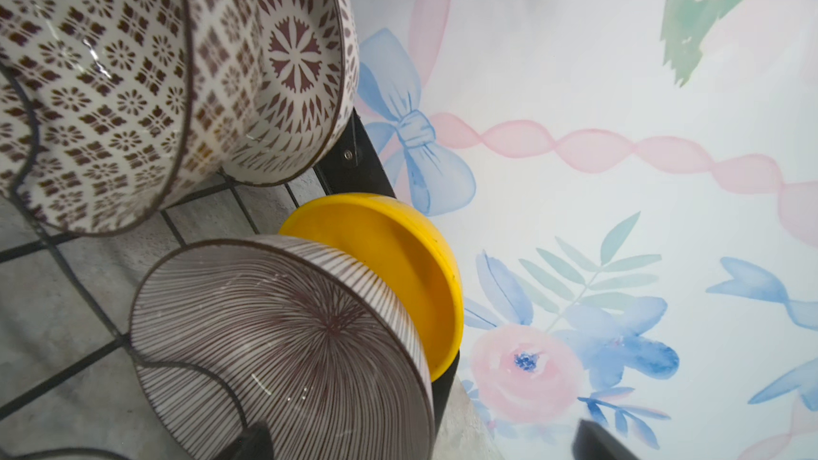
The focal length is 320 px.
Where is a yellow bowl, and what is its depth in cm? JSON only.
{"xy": [390, 249], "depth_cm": 18.8}
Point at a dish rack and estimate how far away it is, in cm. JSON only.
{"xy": [349, 170], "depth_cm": 21.2}
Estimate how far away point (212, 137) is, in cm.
8.7
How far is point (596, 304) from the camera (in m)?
0.30
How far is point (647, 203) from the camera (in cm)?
24.5
